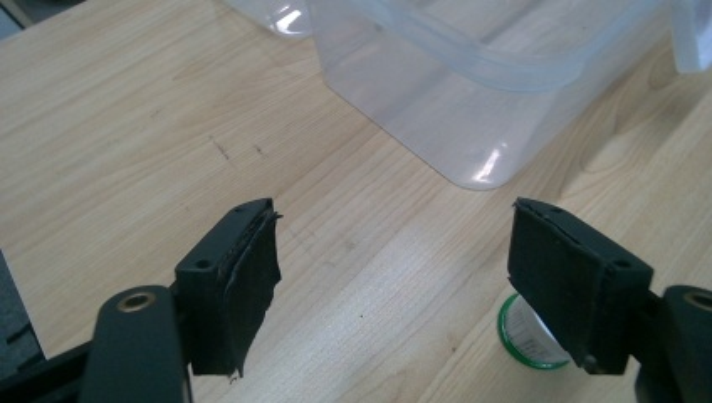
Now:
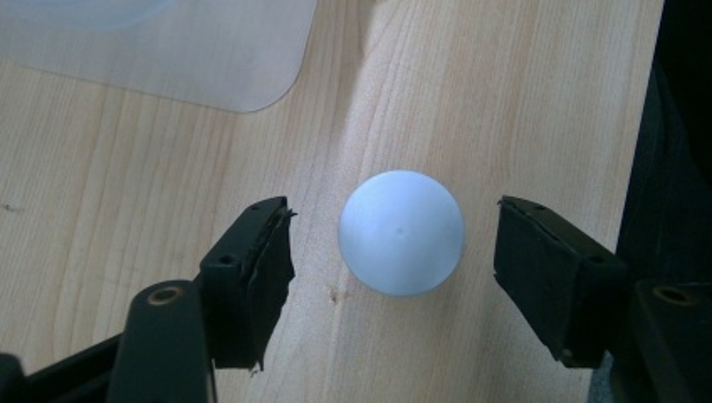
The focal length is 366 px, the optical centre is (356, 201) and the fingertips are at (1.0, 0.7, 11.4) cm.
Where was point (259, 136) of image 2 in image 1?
[457, 204]
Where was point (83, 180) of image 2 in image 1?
[317, 162]
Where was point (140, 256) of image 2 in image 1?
[323, 228]
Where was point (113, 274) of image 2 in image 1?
[295, 229]
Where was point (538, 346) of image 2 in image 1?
out of view
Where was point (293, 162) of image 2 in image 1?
[473, 233]
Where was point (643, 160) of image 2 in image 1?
out of view
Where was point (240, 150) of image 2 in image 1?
[439, 205]
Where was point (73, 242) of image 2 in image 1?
[283, 193]
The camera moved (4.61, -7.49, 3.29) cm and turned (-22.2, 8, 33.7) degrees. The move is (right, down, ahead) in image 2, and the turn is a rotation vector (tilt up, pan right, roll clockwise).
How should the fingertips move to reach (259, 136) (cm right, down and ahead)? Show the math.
Match in image 1: (457, 204)
Lens distortion: small
Corrected for the turn = (457, 204) rotated by (22.2, -8, -33.7) degrees = (354, 17)
Disparity in y = 17 - 136 = -119 px
Pixels from centre = 17 - 201 = -184 px
Depth = (focal length * move down - pixels from centre * move ahead) / disparity = (366 * (-7.49) - (-184) * 3.29) / (-119) = (-2741.34 - (-605.36)) / (-119) = -2135.98 / (-119) = 17.9 cm
Right of the camera = (x - centre x) * depth / focal length = (259 - 356) * 17.9 / 366 = -4.7 cm
Down from the camera = (y - centre y) * depth / focal length = (136 - 201) * 17.9 / 366 = -3.2 cm
Offset = (right, down, depth) - fingertips = (-4.7, -3.2, 17.9) - (1.0, 0.7, 11.4) = (-5.7, -3.9, 6.5) cm
Is that point where the fingertips would close? no
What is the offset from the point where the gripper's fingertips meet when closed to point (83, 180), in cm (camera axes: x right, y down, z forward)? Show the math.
Match in image 1: (317, 162)
Lens distortion: small
Corrected for the turn = (317, 162) rotated by (22.2, -8, -33.7) degrees = (197, 60)
Disparity in y = 60 - 180 = -120 px
Pixels from centre = 60 - 201 = -141 px
Depth = (focal length * move down - pixels from centre * move ahead) / disparity = (366 * (-7.49) - (-141) * 3.29) / (-120) = (-2741.34 - (-463.89)) / (-120) = -2277.45 / (-120) = 19.0 cm
Right of the camera ≈ -14.4 cm
Down from the camera ≈ -1.1 cm
Offset = (right, down, depth) - fingertips = (-14.4, -1.1, 19.0) - (1.0, 0.7, 11.4) = (-15.4, -1.8, 7.6) cm
Is that point where the fingertips would close? no
